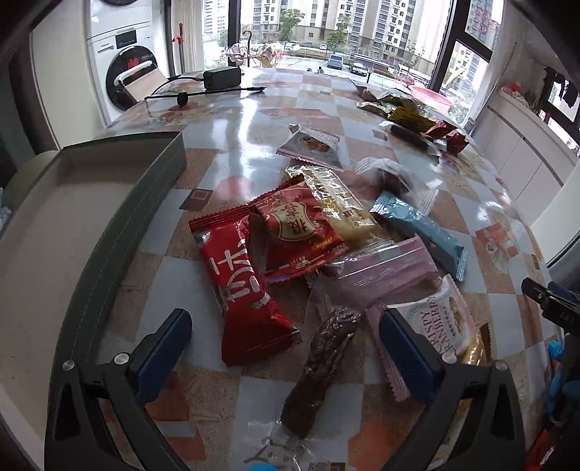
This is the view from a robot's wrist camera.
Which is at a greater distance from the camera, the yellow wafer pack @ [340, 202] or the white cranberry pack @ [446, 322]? The yellow wafer pack.
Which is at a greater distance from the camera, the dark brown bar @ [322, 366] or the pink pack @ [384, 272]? The pink pack.
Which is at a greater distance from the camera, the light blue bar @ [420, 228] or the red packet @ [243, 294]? The light blue bar.
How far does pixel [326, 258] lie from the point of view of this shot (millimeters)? 119 mm.
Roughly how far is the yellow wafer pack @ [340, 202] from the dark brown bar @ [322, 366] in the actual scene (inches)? 4.2 in.
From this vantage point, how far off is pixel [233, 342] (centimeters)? 9.9 cm.
